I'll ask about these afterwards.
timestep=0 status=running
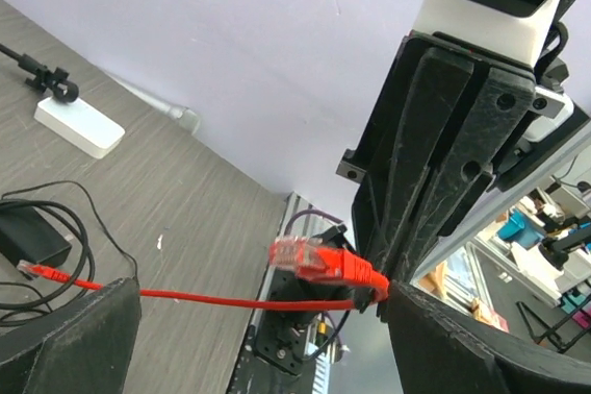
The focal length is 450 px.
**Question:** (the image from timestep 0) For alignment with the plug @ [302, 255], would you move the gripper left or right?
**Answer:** Right.

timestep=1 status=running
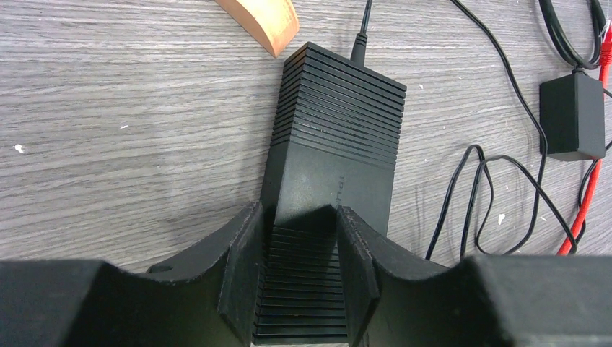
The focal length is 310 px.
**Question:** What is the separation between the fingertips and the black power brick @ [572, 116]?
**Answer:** 27.1 centimetres.

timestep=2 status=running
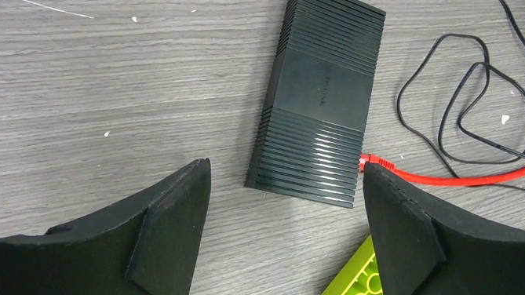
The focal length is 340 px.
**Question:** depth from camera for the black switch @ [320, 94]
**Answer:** 21.3 centimetres.

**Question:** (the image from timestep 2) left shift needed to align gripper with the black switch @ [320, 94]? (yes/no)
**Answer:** No.

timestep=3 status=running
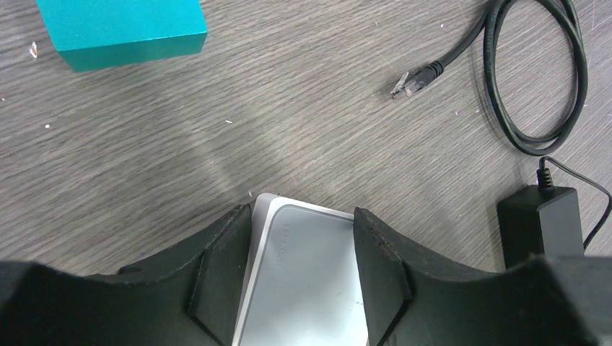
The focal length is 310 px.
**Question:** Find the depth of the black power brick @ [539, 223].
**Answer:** 20.7 centimetres.

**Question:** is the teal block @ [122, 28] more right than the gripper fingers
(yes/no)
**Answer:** No.

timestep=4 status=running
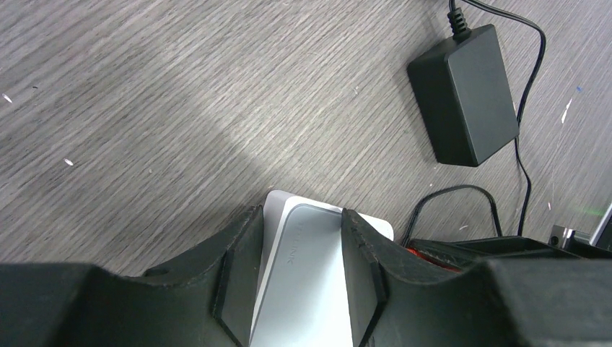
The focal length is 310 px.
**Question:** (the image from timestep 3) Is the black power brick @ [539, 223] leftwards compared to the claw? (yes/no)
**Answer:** No.

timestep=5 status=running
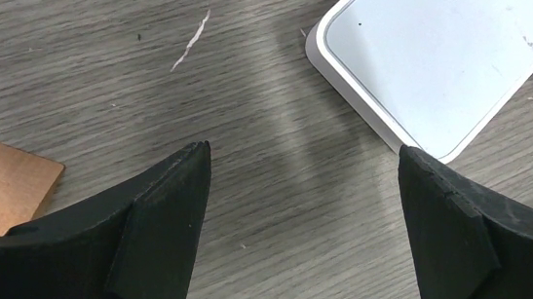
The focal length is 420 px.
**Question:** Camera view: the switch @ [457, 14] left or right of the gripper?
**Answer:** Right.

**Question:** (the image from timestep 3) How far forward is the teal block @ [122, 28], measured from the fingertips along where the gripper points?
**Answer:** 2.4 centimetres.

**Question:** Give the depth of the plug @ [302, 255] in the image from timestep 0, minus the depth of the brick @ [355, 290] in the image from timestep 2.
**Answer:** -8.9 centimetres.

